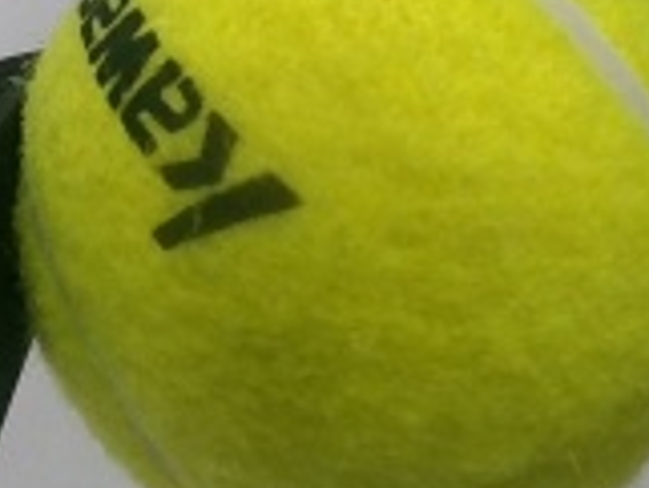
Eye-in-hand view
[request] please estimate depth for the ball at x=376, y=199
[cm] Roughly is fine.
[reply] 5 cm
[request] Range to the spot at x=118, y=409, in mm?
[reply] 65 mm
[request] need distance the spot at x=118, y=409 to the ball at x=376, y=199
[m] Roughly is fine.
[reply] 0.03 m
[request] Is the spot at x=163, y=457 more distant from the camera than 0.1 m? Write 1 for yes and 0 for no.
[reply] 0
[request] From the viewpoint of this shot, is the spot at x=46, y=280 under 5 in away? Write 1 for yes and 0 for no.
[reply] 1
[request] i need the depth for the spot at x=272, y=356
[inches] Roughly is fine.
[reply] 2 in
